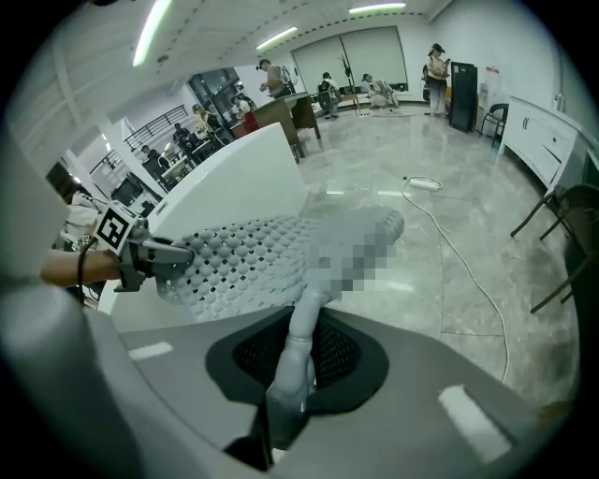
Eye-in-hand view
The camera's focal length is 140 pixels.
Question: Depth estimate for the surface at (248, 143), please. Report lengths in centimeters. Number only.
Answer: 54.8

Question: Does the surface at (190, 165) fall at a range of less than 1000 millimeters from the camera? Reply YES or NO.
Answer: NO.

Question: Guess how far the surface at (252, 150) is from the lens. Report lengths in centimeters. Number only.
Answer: 57.3

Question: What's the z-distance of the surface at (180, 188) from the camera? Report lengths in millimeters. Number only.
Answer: 689

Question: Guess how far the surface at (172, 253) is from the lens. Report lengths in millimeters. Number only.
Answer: 202

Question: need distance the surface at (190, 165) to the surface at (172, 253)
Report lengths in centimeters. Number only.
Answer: 369.7

